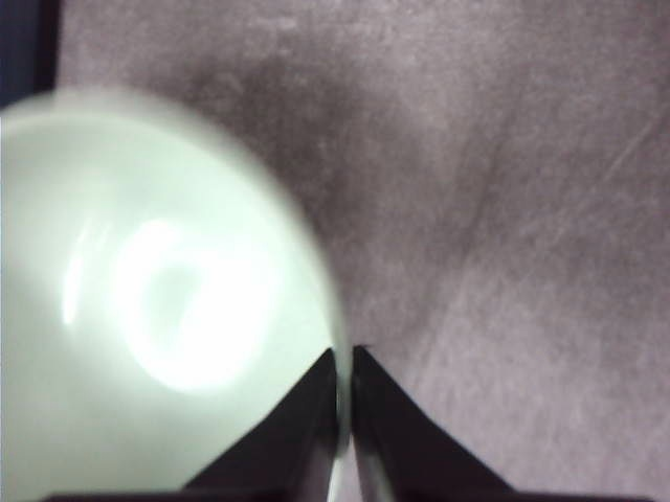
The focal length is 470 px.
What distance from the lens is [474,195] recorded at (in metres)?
0.154

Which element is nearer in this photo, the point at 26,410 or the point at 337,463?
the point at 337,463

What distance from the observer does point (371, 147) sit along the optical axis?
16.0 centimetres

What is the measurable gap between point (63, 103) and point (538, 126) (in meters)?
0.174

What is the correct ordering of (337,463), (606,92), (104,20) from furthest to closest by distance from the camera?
1. (104,20)
2. (606,92)
3. (337,463)

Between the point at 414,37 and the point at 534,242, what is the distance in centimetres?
7.7

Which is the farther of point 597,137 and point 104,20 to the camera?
point 104,20

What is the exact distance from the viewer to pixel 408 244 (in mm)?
159

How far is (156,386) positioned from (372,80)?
0.127 meters

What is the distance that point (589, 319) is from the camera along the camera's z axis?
149 mm

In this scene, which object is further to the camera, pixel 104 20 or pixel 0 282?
pixel 104 20

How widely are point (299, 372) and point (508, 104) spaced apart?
0.349 feet

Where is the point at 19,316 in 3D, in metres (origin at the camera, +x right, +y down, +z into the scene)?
(-0.102, 0.021, 0.150)

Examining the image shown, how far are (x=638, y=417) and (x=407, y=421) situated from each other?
0.341 ft

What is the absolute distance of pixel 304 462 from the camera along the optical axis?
0.074 m

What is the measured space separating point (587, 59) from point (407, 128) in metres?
0.057

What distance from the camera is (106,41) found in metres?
0.178

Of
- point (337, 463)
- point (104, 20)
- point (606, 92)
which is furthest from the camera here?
point (104, 20)

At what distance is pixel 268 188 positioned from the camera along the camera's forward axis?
16.8 cm

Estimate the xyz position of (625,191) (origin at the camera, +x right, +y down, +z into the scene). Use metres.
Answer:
(0.085, -0.018, 0.145)

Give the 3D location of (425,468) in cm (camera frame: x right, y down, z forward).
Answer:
(1.2, 3.3, 7.2)

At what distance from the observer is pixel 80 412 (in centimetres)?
15.4

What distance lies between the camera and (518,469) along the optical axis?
157mm
